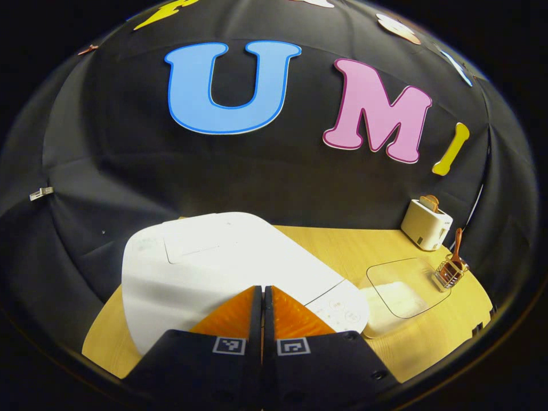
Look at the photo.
Tell me how far into the scene the point at (233,197) sits, measured from the camera. I need it in cm. -> 53.6 centimeters
Given 20 centimeters, is the point at (226,311) nearer the camera than that? -> yes
Depth estimate for the point at (398,255), please. I need it in cm. -> 53.5 centimeters
How much farther from the viewer is the point at (225,189) than the point at (176,140) (cm)? -> 12.1 centimeters
Would you say the point at (231,200) sits under 30 centimeters away from the camera? -> no
Depth estimate for the point at (397,146), please. I need it in cm. -> 43.8 centimeters
What's the spatial distance between the point at (233,197) and the point at (176,140) (cm)? -> 25.2 centimeters
